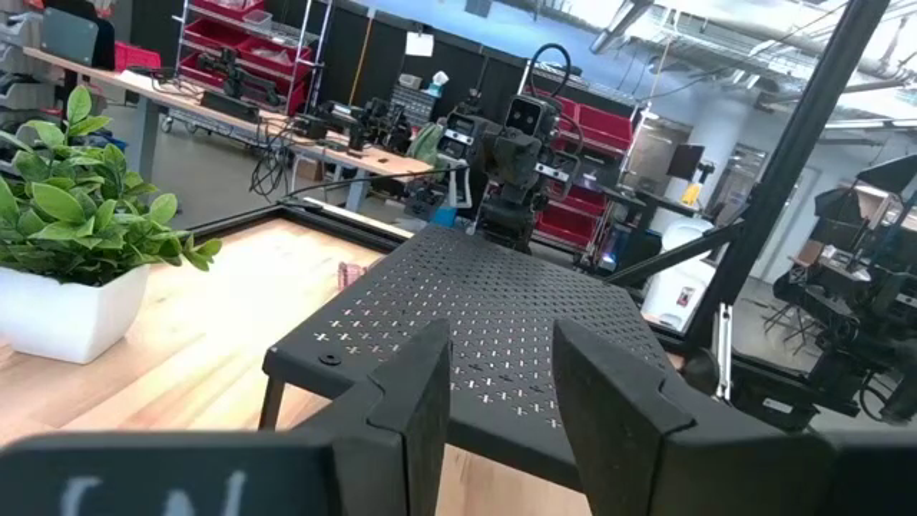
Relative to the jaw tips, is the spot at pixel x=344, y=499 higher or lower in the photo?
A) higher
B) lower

B

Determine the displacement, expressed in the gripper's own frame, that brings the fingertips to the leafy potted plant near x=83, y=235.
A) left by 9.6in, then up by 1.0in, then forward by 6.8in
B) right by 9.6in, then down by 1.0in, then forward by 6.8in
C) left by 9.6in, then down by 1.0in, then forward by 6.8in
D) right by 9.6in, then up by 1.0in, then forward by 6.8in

C

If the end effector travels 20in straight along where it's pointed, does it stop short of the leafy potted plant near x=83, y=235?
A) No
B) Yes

A

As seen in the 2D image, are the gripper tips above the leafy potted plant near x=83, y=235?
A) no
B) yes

A

